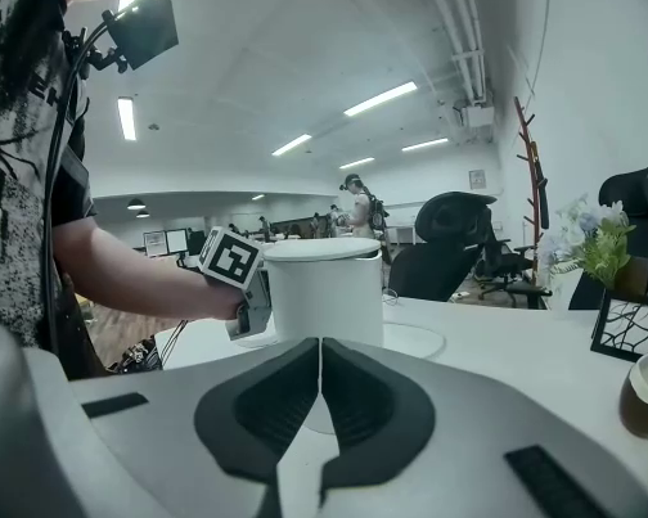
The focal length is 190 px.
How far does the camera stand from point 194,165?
13.027ft

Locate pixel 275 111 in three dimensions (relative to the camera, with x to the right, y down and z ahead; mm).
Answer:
(-1066, -3259, 3535)

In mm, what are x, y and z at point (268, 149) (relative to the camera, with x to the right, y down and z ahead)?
(-1671, -3243, 5134)

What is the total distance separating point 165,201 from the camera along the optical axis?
396.5 centimetres

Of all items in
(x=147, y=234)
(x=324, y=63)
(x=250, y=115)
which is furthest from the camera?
(x=250, y=115)

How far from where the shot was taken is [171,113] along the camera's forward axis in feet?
8.768

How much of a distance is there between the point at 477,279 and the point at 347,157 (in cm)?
538.4

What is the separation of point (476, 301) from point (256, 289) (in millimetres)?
2656

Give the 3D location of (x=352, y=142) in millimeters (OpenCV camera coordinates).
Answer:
(911, -3595, 5345)

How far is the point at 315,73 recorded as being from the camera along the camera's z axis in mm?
2546

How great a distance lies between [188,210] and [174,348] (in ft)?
17.371

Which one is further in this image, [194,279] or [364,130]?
[364,130]

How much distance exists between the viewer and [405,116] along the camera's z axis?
3887 mm

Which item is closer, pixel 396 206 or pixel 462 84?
pixel 462 84

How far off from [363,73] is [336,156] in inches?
139.11

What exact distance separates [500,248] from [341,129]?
4.622 m

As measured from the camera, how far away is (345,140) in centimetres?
525.5

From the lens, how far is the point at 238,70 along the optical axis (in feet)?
7.109

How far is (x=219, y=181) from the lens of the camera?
441.7 centimetres

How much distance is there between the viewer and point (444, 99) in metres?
2.877

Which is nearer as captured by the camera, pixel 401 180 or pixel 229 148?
pixel 229 148

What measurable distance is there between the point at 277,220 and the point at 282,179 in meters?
1.281

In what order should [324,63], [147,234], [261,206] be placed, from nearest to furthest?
[324,63]
[147,234]
[261,206]
